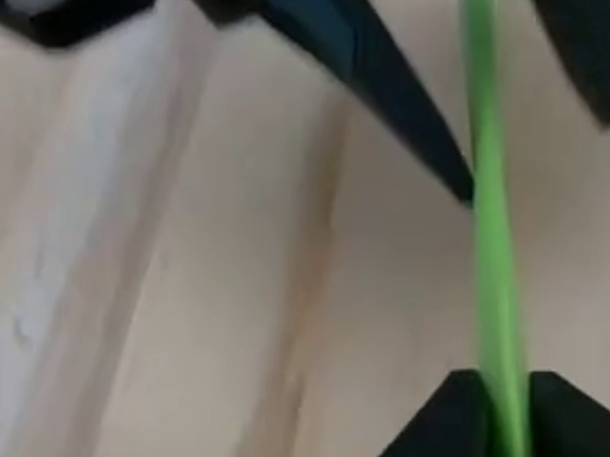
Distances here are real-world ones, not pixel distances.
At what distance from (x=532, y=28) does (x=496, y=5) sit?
0.015m

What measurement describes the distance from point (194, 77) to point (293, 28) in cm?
9.6

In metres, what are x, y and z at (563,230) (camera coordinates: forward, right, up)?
(0.169, 0.063, 0.000)

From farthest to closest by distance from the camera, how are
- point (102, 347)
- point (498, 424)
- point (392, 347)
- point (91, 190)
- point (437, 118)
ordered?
1. point (91, 190)
2. point (102, 347)
3. point (392, 347)
4. point (437, 118)
5. point (498, 424)

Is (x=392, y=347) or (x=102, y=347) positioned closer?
(x=392, y=347)

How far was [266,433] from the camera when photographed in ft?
0.527

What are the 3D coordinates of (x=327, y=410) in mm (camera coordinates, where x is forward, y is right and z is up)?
(160, 5, -40)

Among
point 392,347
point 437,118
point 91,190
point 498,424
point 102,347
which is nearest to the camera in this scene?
point 498,424

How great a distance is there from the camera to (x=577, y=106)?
0.189 m

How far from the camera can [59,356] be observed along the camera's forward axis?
187 millimetres

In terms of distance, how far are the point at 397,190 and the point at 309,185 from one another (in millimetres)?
24

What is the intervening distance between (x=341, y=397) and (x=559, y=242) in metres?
0.064

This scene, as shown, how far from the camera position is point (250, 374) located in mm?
170

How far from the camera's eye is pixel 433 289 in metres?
0.169

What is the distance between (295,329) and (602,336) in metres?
0.071

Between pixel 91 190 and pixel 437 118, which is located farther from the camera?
pixel 91 190

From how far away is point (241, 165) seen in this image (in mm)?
207

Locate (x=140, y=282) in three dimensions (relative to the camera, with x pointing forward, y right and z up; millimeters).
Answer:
(194, -41, -14)

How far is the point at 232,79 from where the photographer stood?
228mm

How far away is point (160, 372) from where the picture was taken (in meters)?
0.177

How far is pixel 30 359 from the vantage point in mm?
189

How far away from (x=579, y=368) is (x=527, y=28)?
10.8 cm

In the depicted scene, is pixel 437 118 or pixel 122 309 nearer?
pixel 437 118
